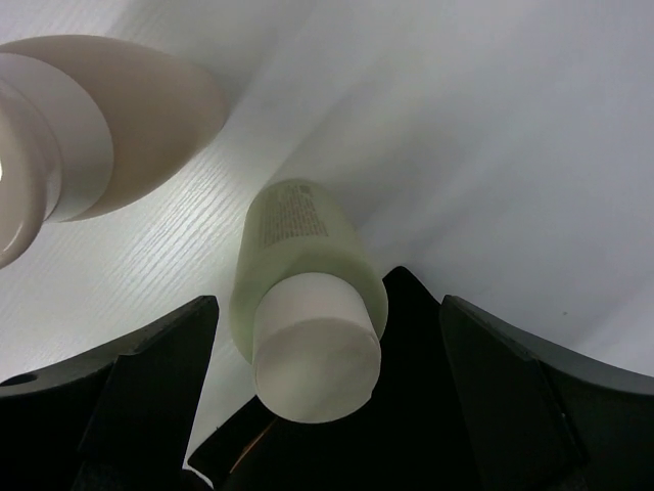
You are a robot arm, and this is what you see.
| the olive-green bottle seen at x=301, y=256 depth (from camera) | 0.158 metres |
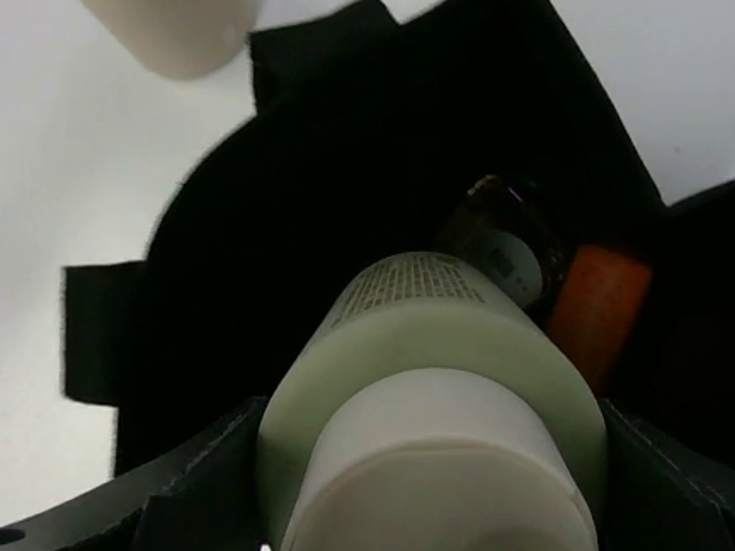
| the dark amber bottle seen at x=497, y=242 depth (from camera) | 0.421 metres |
